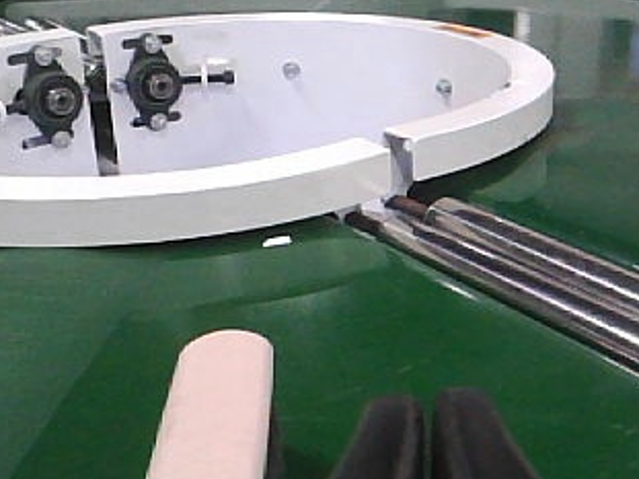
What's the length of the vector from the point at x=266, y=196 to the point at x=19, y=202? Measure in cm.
It comes to 14.6 cm.

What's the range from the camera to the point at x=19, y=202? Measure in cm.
The point at x=19, y=202 sits about 63.4 cm away.

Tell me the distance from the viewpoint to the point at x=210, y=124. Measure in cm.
Estimated at 117.5 cm.

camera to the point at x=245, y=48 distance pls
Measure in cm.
116.2 cm.

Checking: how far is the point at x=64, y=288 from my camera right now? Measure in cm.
About 59.8 cm.

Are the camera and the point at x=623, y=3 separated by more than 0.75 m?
Yes.

